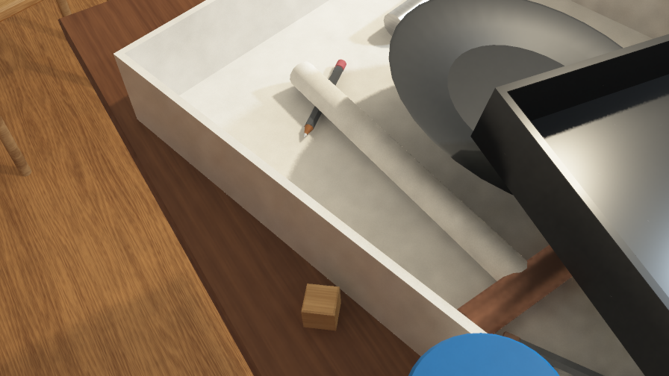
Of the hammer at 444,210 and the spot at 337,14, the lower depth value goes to the hammer at 444,210.
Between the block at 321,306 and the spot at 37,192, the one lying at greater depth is the spot at 37,192.
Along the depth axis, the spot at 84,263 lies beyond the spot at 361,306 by 1193 mm.
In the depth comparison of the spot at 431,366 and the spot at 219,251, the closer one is the spot at 431,366.
